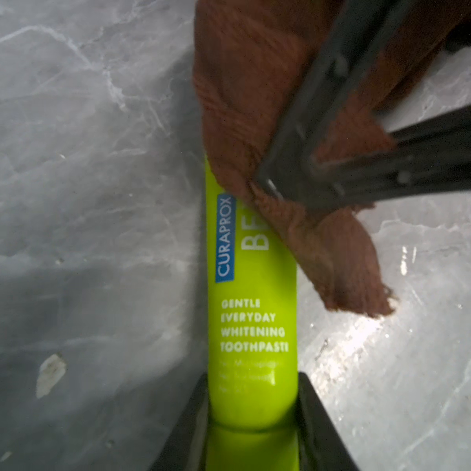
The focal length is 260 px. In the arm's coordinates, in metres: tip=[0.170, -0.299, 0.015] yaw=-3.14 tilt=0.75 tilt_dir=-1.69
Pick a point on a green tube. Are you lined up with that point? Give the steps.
Green tube: pixel (251, 262)
Spot straight below the gripper: (259, 385)
Error right in the image: about -0.005 m
Error up in the image: about 0.038 m
Image right, in the arm's axes = (cos(yaw), sin(yaw)) = (cos(-3.14), sin(-3.14)) = (-1.000, -0.002)
Image up, in the arm's axes = (-sin(yaw), cos(yaw)) = (0.002, -1.000)
Move = error right * image right + error up * image up = -0.005 * (-1.000, -0.002) + 0.038 * (0.002, -1.000) = (0.005, -0.038) m
Target = tip + move = (0.170, -0.299) + (0.005, -0.038) = (0.175, -0.337) m
Length of the move = sqrt(0.005^2 + (-0.038)^2) = 0.038 m
Lined up (within 0.02 m)? 0.038 >= 0.02, so no
